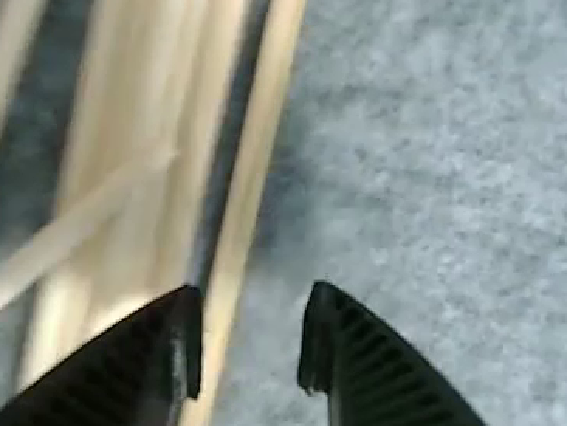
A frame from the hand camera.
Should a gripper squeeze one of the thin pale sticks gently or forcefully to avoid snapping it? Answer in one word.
Gently

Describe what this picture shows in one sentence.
Two dark, ridged gripper jaws reach toward several thin, pale, wood-like sticks lying on a mottled grey surface.

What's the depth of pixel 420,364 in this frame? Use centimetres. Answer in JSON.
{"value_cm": 10.5}

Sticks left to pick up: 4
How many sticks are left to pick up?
There are 4 sticks left to pick up.

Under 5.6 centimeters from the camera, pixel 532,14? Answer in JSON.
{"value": false}

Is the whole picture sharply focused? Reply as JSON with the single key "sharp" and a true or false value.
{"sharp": false}

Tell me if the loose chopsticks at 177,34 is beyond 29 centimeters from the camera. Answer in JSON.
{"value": false}

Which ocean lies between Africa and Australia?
The Indian Ocean

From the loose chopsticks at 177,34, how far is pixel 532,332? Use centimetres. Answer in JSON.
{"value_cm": 9.0}

